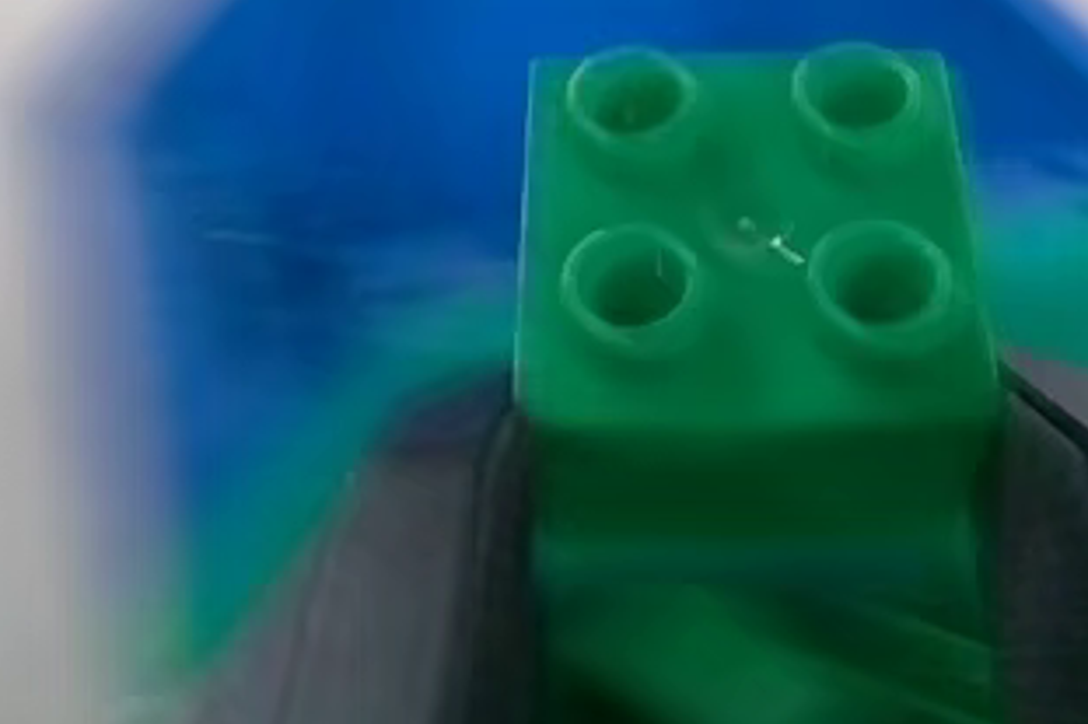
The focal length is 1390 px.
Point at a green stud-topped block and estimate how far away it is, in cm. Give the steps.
Location: (753, 341)
Endpoints: (749, 57), (763, 550)
Size in the image = sqrt((763 - 749)**2 + (550 - 57)**2) = 493 px
Physical size ~ 3.4 cm
Distance = focal length * physical size / size in the image = 1390 * 3.4 / 493 = 9.6 cm
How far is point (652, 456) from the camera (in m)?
0.087
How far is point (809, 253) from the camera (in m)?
0.091
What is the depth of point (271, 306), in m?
0.226
